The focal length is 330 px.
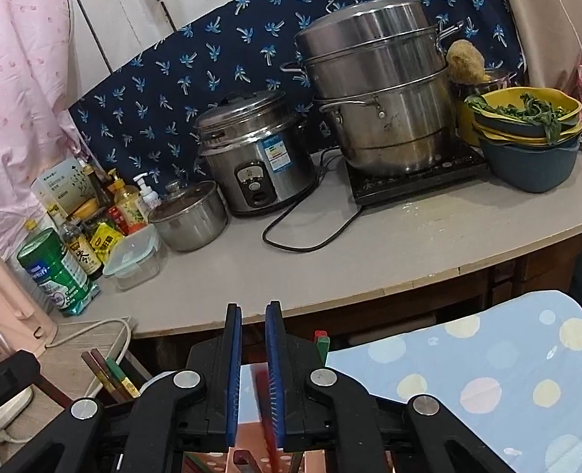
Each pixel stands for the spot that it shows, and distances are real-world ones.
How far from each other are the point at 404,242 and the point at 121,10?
1116mm

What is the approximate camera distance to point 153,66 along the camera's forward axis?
838mm

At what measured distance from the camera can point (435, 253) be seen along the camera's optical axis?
46.7cm

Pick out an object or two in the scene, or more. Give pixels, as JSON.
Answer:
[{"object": "red chopstick", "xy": [260, 387]}]

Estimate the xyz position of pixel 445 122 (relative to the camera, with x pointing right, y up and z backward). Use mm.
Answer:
(300, 213, -560)

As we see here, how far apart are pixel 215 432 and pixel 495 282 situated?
2.299ft

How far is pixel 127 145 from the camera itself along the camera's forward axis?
1.012 metres

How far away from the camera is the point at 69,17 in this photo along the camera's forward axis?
801 millimetres

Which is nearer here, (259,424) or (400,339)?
(259,424)

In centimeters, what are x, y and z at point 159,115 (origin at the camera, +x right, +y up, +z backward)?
(-40.9, 38.5, -93.9)

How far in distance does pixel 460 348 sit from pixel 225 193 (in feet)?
1.990

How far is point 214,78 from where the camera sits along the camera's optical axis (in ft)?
2.821

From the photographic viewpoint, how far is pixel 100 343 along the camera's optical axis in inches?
20.05

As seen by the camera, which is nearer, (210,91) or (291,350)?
(291,350)

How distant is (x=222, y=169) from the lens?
72.2 centimetres

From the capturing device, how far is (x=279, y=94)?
705 mm

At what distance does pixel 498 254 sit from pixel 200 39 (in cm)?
88.3

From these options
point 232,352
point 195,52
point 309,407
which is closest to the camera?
point 309,407
